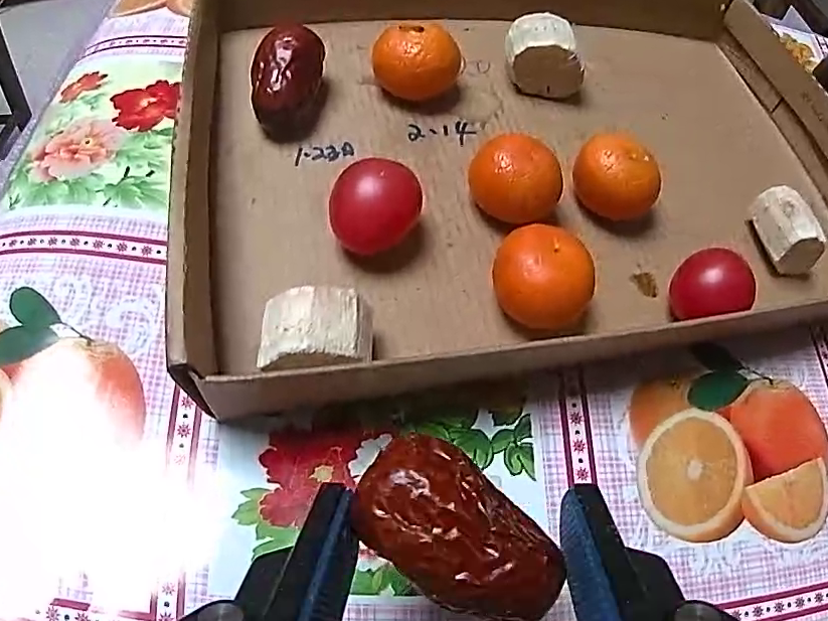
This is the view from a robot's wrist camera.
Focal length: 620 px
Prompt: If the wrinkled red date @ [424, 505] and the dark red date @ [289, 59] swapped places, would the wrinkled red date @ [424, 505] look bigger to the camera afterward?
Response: No.

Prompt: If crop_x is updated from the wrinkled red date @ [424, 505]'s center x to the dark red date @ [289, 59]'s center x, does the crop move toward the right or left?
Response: Left.

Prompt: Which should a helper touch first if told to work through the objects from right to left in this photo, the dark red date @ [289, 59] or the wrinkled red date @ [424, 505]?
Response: The wrinkled red date.

